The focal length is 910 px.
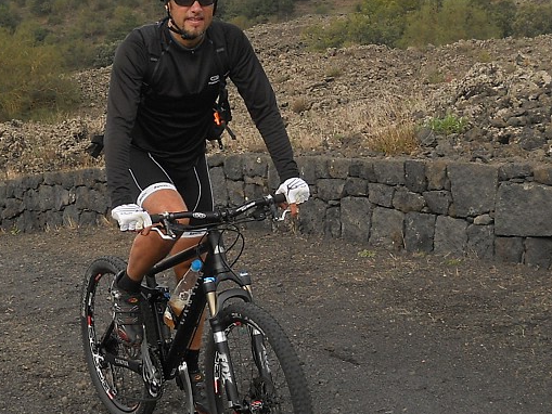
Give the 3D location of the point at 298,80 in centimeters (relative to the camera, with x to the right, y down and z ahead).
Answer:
(52, -292, 2095)

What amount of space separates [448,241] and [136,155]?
4.98 m

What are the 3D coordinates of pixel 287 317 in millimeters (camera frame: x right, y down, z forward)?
(89, 837, 6981)

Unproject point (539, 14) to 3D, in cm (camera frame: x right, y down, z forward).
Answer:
(681, -499, 2357)

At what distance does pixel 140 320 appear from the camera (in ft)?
14.4

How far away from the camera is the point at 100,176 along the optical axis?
13416 millimetres

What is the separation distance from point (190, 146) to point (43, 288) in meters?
4.89

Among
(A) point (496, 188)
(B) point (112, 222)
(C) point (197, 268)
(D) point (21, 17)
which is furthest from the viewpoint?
(D) point (21, 17)

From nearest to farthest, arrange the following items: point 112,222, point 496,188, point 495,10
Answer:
point 496,188, point 112,222, point 495,10

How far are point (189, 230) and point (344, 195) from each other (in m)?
6.39

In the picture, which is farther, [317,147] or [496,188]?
[317,147]

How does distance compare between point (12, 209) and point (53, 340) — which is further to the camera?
point (12, 209)

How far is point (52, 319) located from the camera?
7.40 m

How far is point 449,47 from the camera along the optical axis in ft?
68.2

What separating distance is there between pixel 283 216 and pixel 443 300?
3650 millimetres

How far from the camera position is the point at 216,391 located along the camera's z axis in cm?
381

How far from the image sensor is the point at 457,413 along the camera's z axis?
4.78 m

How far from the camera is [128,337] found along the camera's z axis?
4408 mm

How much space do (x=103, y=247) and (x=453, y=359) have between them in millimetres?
6604

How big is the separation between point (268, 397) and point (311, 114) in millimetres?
12519

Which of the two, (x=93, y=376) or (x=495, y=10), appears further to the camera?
(x=495, y=10)

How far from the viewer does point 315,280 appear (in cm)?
828

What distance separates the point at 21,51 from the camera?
99.3 ft
